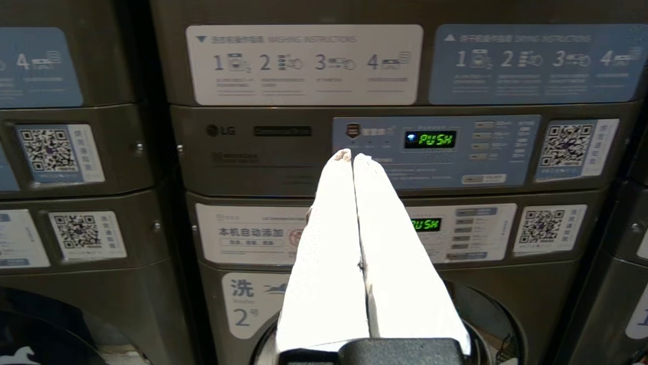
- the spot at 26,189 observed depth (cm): 50
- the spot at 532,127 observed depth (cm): 48
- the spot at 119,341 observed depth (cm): 64
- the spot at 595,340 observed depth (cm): 66
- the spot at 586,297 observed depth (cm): 65
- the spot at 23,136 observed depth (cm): 47
